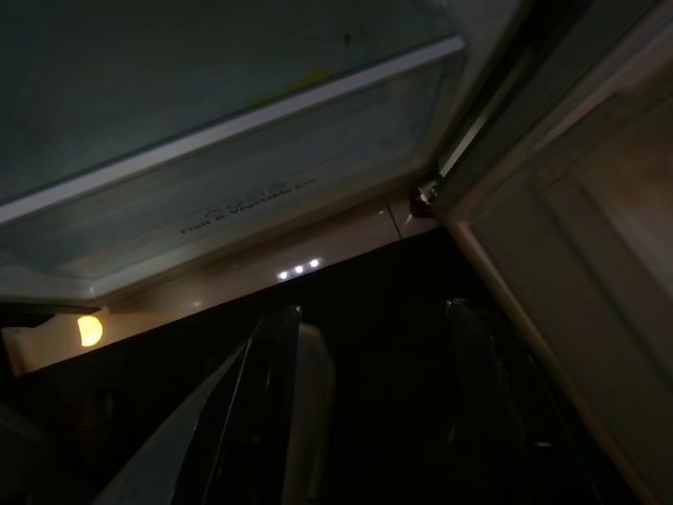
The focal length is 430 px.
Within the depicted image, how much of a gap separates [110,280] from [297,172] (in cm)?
28.0

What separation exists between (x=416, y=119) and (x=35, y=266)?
40.9 cm

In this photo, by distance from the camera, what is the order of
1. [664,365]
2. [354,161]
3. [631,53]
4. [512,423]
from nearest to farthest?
[512,423] < [631,53] < [664,365] < [354,161]

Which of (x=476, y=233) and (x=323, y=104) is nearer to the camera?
(x=323, y=104)

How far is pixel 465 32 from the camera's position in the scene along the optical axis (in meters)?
0.31

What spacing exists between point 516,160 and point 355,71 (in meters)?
0.15

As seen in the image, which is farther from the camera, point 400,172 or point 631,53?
point 400,172

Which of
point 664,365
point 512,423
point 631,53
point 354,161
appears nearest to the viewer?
point 512,423

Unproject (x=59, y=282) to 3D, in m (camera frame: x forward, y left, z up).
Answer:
(0.481, 0.314, -0.037)

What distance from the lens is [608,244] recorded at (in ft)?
0.95

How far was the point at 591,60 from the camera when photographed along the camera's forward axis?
9.30 inches

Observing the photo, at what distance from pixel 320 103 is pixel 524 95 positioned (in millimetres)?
146

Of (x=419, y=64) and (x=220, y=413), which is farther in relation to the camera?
(x=419, y=64)

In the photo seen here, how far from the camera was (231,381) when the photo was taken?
8.0 cm

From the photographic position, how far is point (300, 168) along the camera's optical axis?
44.0 centimetres

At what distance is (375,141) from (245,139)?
173 millimetres

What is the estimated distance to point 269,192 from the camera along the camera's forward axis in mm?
468

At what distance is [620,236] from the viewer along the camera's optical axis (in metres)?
0.28

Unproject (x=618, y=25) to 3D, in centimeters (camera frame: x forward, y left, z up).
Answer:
(21.2, -14.1, 11.2)

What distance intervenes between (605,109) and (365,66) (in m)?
0.16

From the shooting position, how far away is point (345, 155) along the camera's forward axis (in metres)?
0.45

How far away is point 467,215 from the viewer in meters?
0.50

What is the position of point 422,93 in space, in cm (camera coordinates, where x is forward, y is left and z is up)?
(36.4, -7.4, 13.4)
